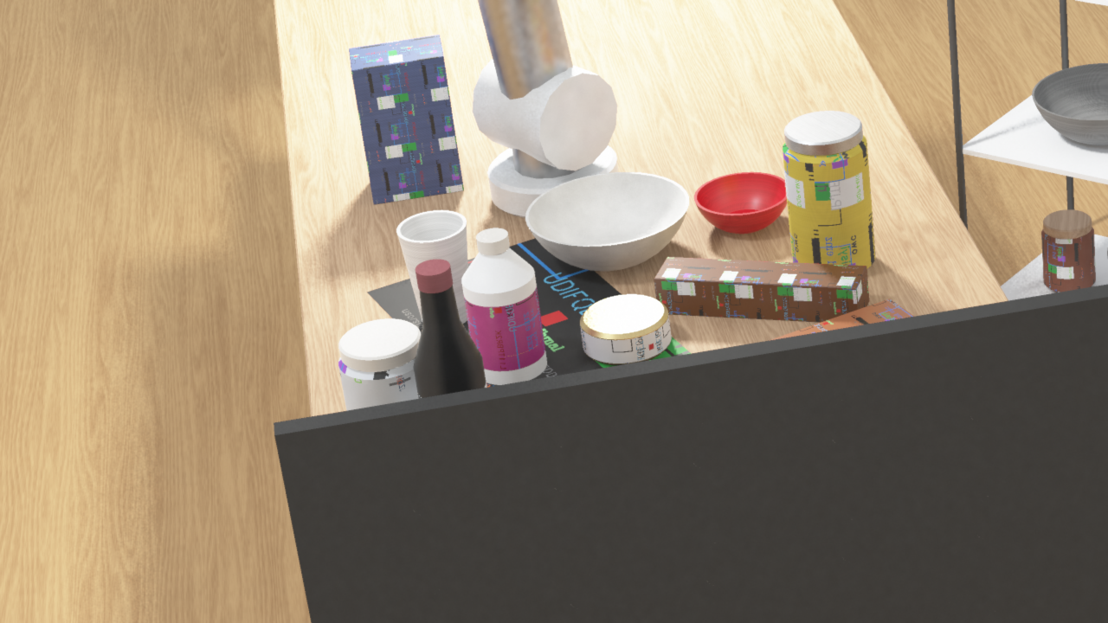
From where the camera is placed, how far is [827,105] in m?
3.112

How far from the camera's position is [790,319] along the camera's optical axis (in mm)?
2682

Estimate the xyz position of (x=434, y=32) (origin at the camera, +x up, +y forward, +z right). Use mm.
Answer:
(344, 3443, -147)

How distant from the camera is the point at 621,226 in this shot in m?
2.891

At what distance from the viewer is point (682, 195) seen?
9.328 feet

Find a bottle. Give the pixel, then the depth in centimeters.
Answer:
(504, 311), 260.3 centimeters

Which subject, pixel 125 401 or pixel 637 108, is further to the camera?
pixel 125 401

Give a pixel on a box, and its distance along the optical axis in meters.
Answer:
(406, 118), 2.983 meters

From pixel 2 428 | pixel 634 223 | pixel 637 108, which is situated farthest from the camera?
pixel 2 428

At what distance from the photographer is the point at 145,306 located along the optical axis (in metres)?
4.424

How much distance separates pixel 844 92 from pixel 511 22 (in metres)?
0.466

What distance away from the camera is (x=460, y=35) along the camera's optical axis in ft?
11.228

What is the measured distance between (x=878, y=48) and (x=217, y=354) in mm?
1408

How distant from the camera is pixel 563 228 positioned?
287.9 centimetres

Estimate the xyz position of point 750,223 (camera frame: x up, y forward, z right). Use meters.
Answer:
(0.089, 2.827, 0.199)

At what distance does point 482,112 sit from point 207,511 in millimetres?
1093

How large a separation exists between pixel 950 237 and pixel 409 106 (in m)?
0.597

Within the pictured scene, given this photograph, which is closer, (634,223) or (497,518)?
(497,518)

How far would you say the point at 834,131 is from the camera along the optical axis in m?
2.692
